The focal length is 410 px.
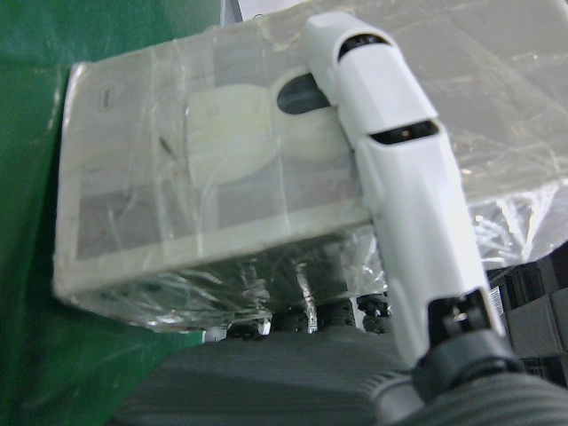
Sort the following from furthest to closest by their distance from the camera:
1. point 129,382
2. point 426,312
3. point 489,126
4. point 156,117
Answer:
point 129,382, point 156,117, point 489,126, point 426,312

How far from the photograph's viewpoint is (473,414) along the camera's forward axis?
0.207ft

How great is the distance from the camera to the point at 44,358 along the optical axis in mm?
139

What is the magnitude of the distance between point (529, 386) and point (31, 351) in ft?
0.458

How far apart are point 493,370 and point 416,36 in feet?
0.294

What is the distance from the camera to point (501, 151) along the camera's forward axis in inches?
3.74

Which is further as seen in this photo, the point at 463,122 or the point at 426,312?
the point at 463,122

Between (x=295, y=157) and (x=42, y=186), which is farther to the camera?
(x=42, y=186)

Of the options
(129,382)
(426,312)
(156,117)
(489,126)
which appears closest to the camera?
(426,312)

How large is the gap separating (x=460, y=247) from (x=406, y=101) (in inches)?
1.26

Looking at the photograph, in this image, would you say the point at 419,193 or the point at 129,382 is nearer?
the point at 419,193

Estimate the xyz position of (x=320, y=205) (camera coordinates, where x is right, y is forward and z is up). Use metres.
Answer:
(0.008, 0.096, 0.002)

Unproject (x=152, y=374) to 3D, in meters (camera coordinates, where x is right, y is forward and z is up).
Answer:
(-0.031, 0.096, -0.037)

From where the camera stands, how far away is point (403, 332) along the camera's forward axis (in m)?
0.075

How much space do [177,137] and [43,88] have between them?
5.4 cm

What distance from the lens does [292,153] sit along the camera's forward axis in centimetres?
10.3

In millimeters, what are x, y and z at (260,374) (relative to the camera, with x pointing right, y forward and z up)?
(-5, 89, -34)

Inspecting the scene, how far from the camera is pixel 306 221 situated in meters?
0.096

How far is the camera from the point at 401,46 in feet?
0.378

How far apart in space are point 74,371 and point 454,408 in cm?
14.0

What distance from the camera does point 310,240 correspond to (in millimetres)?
97

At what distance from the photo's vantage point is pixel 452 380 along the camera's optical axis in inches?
2.65
